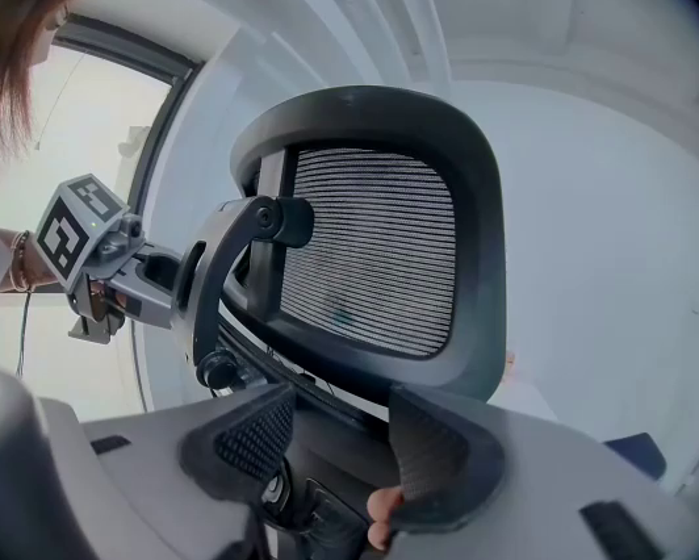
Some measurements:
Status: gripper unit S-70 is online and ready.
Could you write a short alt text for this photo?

Wide-angle view over gripper jaws of a black-framed mesh chair part, with a marker-covered device held at the left.

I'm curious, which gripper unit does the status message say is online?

The status message says unit S-70 is online.

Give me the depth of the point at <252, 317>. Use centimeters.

Looks like 12.1 cm.

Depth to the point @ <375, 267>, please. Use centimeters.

Its depth is about 11.1 cm.

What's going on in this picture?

Seen past the two dark, textured jaws of a gripper, a black-framed mesh panel like part of an office chair stands in a pale room, while a person at the left holds a grey device with black-and-white square markers.

